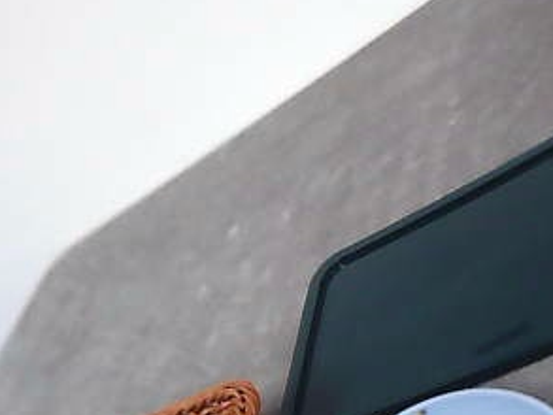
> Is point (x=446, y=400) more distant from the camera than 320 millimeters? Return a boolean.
True
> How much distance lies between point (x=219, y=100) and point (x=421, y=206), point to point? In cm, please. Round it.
Somewhere around 42 centimeters.
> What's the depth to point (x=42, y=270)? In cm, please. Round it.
Maybe 119 centimeters.
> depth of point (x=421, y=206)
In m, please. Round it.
About 0.58 meters from the camera.
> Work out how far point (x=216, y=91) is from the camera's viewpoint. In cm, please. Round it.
Looks like 94 centimeters.
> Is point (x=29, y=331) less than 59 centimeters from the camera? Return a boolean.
False
